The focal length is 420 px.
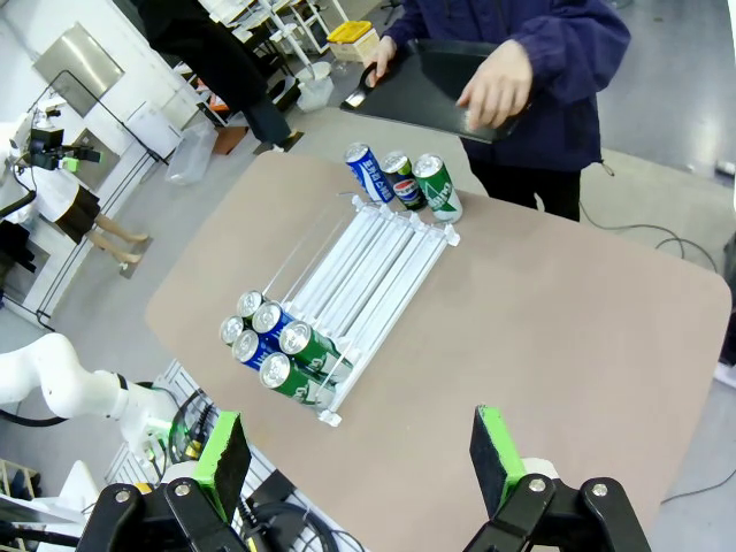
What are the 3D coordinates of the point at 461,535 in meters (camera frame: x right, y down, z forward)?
(0.122, 0.330, 0.480)

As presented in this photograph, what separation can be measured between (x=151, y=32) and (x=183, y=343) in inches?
72.03

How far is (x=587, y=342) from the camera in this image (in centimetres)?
53.3

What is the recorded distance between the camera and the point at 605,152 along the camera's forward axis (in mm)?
1676

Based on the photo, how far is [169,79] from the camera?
3578mm

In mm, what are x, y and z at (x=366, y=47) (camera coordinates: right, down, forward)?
(-23, -1825, 2869)

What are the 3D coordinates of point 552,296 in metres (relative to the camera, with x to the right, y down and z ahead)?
(0.273, 0.015, 0.587)

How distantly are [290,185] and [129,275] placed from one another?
8.556 feet

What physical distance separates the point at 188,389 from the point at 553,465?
2.971ft

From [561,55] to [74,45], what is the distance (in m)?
4.24

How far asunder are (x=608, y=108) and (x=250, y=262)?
192.9cm

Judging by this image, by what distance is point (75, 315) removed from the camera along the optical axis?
3205 millimetres

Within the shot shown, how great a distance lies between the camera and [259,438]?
27.15 inches

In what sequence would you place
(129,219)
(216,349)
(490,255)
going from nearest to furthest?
(490,255) < (216,349) < (129,219)

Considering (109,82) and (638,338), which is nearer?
(638,338)

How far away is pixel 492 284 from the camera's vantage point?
640 mm

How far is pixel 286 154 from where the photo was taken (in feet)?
3.58

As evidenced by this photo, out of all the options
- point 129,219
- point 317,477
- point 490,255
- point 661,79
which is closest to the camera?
point 317,477

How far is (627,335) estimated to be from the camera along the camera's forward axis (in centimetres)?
50.9

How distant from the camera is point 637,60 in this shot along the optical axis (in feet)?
6.04

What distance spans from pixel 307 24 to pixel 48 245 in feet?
10.71

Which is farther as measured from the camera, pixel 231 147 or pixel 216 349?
pixel 231 147
